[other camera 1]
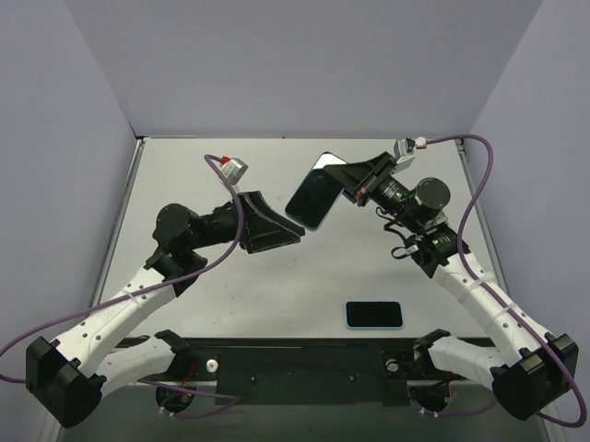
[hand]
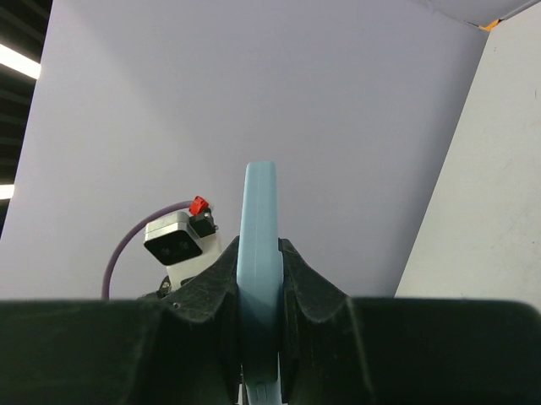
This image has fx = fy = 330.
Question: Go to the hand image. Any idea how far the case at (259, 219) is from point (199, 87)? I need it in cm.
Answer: I'd say 69.6 cm.

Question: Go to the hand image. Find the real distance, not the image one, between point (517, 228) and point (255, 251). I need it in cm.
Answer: Looks like 55.6 cm.

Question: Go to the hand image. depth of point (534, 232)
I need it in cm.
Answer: 47.5 cm or so.

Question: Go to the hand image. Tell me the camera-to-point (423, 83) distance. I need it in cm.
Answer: 78.2 cm from the camera.

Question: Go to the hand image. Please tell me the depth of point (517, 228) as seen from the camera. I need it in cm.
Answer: Estimated at 50.4 cm.

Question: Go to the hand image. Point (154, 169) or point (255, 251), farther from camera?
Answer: I think point (154, 169).

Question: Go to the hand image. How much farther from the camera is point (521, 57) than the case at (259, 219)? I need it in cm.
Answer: Point (521, 57) is farther by 50.0 cm.

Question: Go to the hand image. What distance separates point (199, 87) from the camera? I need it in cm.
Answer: Depth: 74.2 cm.

